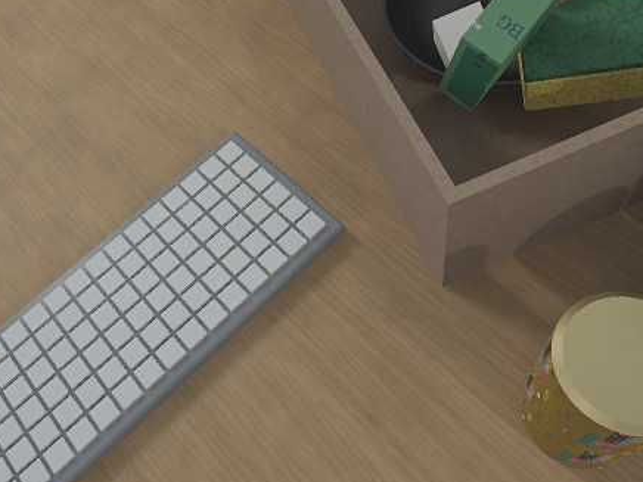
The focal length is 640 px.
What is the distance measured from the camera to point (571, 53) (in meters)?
0.414

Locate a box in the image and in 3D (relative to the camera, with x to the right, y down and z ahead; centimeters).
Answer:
(512, 18), at (10.4, -12.2, 34.8)

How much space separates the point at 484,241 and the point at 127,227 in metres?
0.266

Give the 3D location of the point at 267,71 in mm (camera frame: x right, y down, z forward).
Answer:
(-48, -151, 559)

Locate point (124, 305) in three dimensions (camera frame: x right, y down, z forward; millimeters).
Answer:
(-142, 46, 460)

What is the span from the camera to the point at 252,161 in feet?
1.636

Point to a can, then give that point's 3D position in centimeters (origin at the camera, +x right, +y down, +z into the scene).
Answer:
[614, 381], at (12.9, 6.1, 29.5)

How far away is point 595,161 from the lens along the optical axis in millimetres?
370

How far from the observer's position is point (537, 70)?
16.37 inches

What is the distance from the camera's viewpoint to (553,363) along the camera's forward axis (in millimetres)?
305

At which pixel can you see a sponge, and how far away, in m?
(606, 49), 0.408 m

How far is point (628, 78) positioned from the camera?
16.26 inches

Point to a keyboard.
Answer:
(93, 354)

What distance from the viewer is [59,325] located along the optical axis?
0.464 m

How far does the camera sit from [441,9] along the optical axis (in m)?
0.551
